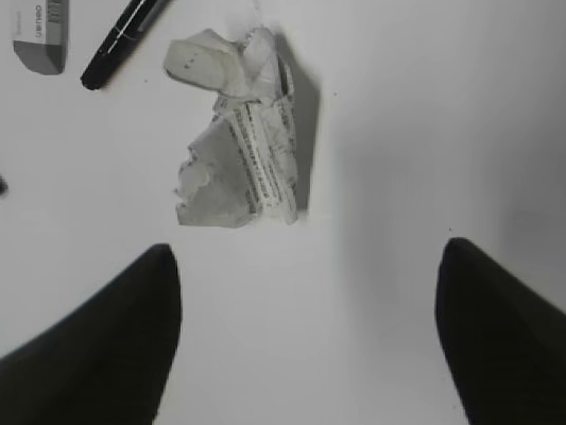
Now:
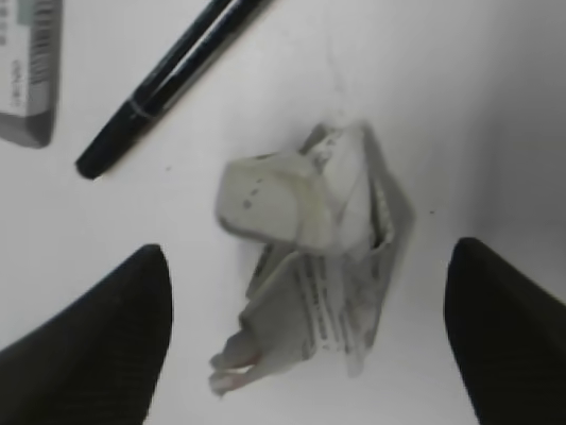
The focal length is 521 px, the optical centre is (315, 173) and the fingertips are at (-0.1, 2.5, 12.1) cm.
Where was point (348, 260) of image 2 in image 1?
[261, 106]
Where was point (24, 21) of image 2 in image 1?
out of view
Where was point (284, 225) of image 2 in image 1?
[214, 81]
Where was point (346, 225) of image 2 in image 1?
[258, 82]
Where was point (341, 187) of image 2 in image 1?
[255, 62]
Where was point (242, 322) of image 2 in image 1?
[191, 152]
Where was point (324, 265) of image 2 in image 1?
[252, 123]
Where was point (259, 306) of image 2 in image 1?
[203, 141]
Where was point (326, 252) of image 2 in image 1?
[244, 99]
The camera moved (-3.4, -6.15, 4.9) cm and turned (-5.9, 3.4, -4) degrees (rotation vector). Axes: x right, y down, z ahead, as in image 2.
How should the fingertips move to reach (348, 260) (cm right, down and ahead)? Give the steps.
In image 1: (261, 106)
Lens distortion: small
With the camera's turn undone = (261, 106) rotated by (5.9, -3.4, 4) degrees = (235, 45)
Shift in y = 45 − 260 = -215 px
Pixels from centre = 45 − 173 = -128 px
Depth = (focal length × move down − pixels from centre × move ahead) / shift = (521 × (-6.15) − (-128) × 4.9) / (-215) = (-3204.15 − (-627.2)) / (-215) = -2576.95 / (-215) = 12.0 cm
Right of the camera = (x − centre x) × depth / focal length = (348 − 315) × 12.0 / 521 = 0.8 cm
Down from the camera = (y − centre y) × depth / focal length = (260 − 173) × 12.0 / 521 = 2.0 cm
Offset = (right, down, depth) − fingertips = (0.8, 2.0, 12.0) − (-0.1, 2.5, 12.1) = (0.9, -0.5, -0.1) cm
Is that point where the fingertips would close? yes
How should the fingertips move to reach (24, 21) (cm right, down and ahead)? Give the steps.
In image 1: out of view, so can't triangulate
Estimated depth ≈ 13.2 cm
Right of the camera = (x − centre x) × depth / focal length = (24 − 315) × 13.2 / 521 = -7.4 cm
Down from the camera = (y − centre y) × depth / focal length = (21 − 173) × 13.2 / 521 = -3.9 cm
Offset = (right, down, depth) − fingertips = (-7.4, -3.9, 13.2) − (-0.1, 2.5, 12.1) = (-7.3, -6.4, 1.1) cm
Is that point where the fingertips would close? no
